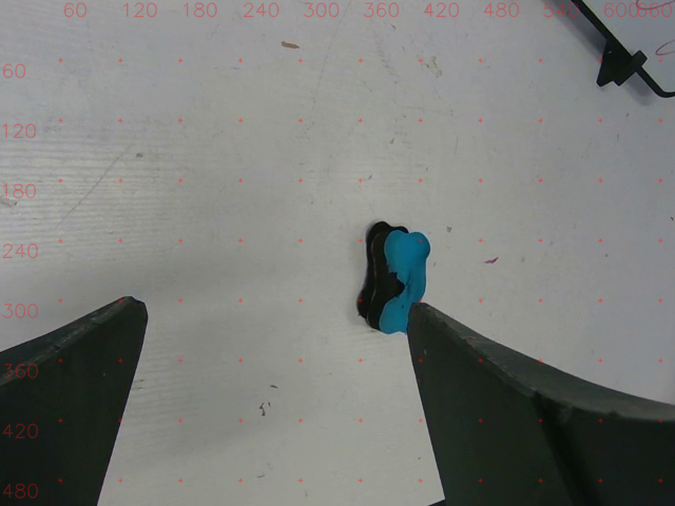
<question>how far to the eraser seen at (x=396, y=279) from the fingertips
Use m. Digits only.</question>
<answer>0.184</answer>
